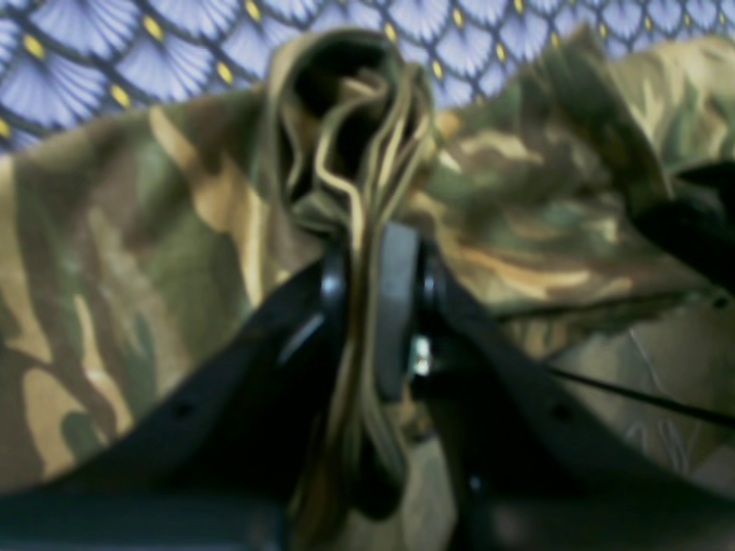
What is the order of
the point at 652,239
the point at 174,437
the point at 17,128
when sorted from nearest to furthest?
the point at 174,437 → the point at 17,128 → the point at 652,239

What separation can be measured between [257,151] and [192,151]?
0.074ft

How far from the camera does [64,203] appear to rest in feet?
0.445

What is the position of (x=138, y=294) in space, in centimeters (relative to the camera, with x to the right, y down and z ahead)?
(-7.9, 0.6, 14.4)

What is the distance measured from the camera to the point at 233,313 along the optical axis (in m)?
0.151

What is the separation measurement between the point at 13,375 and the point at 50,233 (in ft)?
0.155

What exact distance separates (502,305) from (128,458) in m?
0.145

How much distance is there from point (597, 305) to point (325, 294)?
0.486 feet

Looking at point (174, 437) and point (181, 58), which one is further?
point (181, 58)

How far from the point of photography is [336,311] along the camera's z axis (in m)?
0.093

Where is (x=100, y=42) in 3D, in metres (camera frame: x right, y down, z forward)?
(-0.091, -0.080, 0.143)

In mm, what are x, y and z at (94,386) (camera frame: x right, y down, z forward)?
(-92, 38, 141)

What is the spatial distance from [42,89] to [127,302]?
75 millimetres

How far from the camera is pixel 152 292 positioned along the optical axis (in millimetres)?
145

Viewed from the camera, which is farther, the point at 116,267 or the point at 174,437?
the point at 116,267

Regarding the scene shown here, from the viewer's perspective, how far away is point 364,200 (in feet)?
0.350

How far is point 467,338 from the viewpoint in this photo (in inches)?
3.16

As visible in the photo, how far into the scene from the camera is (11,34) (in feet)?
0.436

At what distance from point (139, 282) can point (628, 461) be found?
14.6 cm

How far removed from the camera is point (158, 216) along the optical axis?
0.145m

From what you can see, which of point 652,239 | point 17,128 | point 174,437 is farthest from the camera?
point 652,239

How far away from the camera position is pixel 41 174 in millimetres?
133
